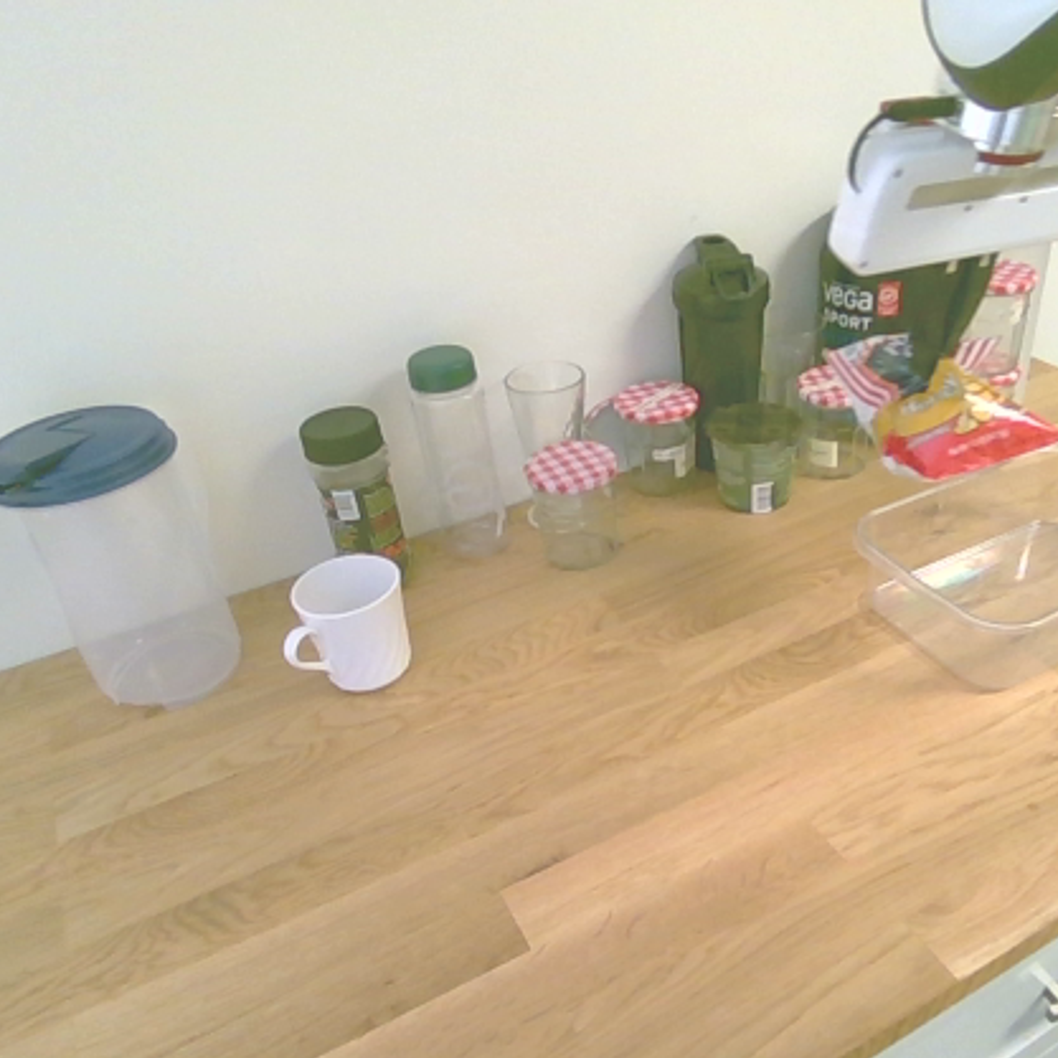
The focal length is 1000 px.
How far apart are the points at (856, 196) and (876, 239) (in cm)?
2.8
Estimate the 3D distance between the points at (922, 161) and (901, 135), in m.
0.019
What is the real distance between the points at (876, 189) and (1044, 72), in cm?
15.2
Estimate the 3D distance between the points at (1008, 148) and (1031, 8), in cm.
17.8
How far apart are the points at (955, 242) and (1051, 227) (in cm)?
8.0
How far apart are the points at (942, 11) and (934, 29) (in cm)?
1.0
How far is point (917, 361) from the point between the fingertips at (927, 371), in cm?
1.2
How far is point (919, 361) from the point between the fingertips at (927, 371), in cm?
1.3
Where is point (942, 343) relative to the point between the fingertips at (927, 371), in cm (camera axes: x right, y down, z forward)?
0.2, -1.2, -2.9
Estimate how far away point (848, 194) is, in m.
0.593
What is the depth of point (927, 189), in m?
0.595
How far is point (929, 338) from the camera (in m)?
0.693
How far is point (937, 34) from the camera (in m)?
0.455
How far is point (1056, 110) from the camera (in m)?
0.562
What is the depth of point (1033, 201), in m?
0.636
